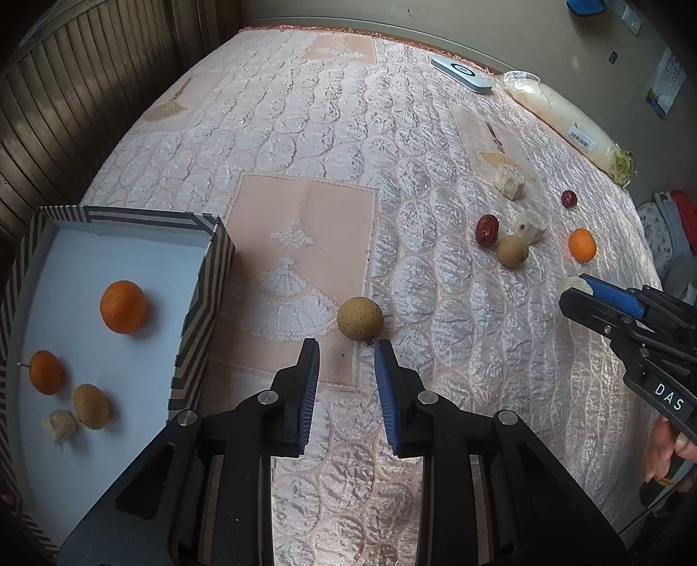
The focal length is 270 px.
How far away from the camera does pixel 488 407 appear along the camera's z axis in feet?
0.461

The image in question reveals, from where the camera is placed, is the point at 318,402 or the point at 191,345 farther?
the point at 318,402

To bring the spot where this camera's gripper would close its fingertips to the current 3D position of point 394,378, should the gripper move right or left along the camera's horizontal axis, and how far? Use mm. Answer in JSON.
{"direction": "right", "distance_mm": 18}

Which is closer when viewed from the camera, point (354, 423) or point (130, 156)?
point (354, 423)

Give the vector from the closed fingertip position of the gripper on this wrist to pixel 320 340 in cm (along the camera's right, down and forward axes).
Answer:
(-1.3, -0.4, 1.5)

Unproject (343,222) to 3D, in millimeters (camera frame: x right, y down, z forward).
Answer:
(-1, -41, 174)

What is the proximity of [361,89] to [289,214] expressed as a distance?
195 mm

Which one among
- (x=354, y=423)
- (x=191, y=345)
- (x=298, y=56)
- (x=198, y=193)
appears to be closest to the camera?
(x=191, y=345)

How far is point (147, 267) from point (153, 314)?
1.38 inches

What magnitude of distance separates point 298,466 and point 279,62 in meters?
0.424

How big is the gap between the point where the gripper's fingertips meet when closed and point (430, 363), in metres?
0.055

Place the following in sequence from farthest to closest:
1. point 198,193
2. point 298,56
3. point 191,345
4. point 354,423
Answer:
point 298,56, point 198,193, point 354,423, point 191,345

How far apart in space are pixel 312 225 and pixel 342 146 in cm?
8.4

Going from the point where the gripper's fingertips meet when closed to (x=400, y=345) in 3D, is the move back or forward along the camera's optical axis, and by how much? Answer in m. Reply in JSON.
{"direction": "forward", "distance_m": 0.020}

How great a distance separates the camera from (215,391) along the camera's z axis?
0.420ft

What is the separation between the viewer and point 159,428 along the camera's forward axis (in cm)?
11.2

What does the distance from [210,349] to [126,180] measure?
0.184 meters

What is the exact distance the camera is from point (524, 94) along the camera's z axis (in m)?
0.278

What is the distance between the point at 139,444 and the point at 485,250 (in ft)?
0.896

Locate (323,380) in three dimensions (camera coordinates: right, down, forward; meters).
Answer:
(-0.011, 0.051, 0.138)

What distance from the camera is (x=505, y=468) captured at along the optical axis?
4.7 centimetres

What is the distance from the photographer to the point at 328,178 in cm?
18.7

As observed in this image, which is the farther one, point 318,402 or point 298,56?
point 298,56

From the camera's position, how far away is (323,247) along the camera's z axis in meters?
0.165

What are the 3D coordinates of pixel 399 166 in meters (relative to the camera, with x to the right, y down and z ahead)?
(0.044, -0.095, 0.199)

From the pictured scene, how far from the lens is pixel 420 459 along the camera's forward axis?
0.127m

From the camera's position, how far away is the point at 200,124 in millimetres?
200
